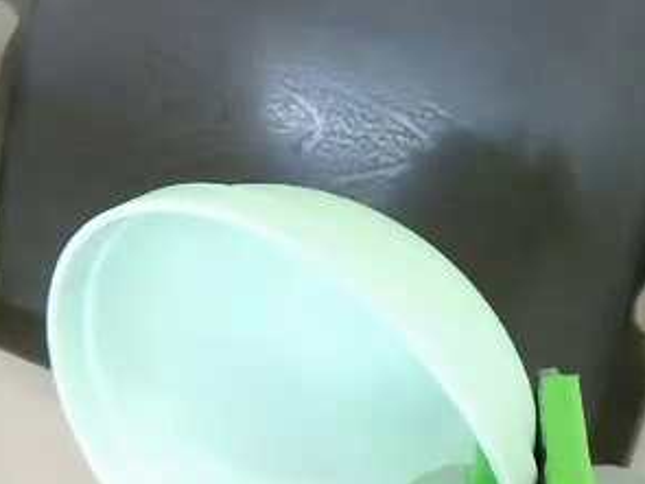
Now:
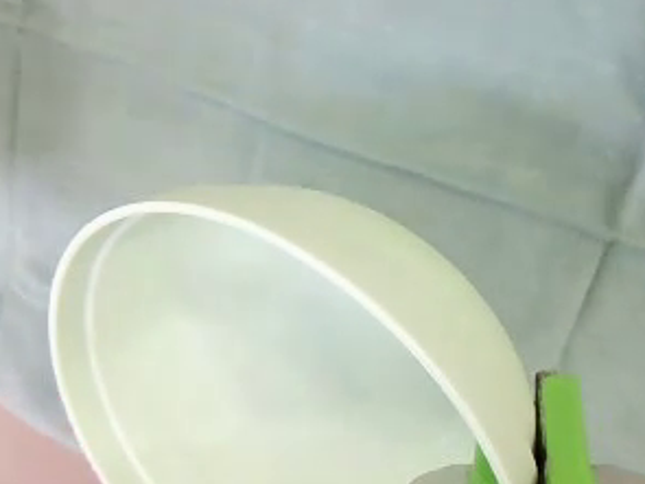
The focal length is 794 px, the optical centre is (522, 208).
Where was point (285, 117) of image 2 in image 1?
[314, 142]
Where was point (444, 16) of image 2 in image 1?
[413, 72]
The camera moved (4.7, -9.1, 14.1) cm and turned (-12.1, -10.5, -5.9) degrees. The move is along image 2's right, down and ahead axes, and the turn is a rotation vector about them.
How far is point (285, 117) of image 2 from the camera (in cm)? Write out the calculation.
In image 1: (314, 142)
Lens distortion: too large to triangulate
Depth by eye ≈ 23.1 cm
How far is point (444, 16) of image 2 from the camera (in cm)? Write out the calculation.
In image 1: (413, 72)
Lens distortion: small
Without the rotation = (413, 72) rotated by (12.1, 10.5, 5.9) degrees = (582, -112)
Disparity in x = 582 - 444 = 138 px
Pixels from centre = 582 - 522 = 60 px
Depth = (focal length × move right - pixels from centre × move ahead) / disparity = (794 × 4.7 - 60 × 14.1) / 138 = (3731.8 - 846) / 138 = 2885.8 / 138 = 20.9 cm
